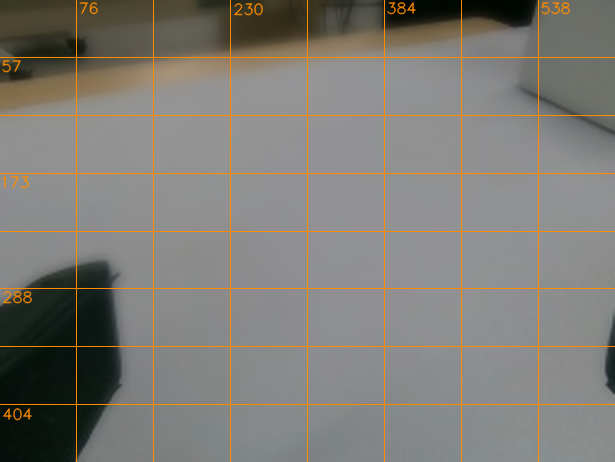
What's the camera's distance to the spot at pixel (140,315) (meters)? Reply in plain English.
The spot at pixel (140,315) appears at a camera distance of 0.218 metres.
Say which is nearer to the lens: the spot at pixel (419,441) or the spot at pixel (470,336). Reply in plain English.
For the spot at pixel (419,441) versus the spot at pixel (470,336), closer to the camera is the spot at pixel (419,441).
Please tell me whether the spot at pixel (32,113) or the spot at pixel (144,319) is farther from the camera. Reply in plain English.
Depth comparison of the spot at pixel (32,113) and the spot at pixel (144,319): the farther is the spot at pixel (32,113).
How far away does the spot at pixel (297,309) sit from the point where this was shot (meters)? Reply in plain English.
The depth of the spot at pixel (297,309) is 0.228 metres.
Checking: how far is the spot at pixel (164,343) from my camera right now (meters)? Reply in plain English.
In this image, the depth of the spot at pixel (164,343) is roughly 0.207 metres.
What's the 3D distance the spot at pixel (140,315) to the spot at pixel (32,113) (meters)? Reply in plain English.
The segment joining the spot at pixel (140,315) and the spot at pixel (32,113) has a length of 0.202 metres.
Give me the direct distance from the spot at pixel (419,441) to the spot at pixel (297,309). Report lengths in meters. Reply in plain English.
The real-world distance between the spot at pixel (419,441) and the spot at pixel (297,309) is approximately 0.074 metres.
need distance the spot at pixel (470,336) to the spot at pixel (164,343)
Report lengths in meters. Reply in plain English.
The direct distance between the spot at pixel (470,336) and the spot at pixel (164,343) works out to 0.128 metres.
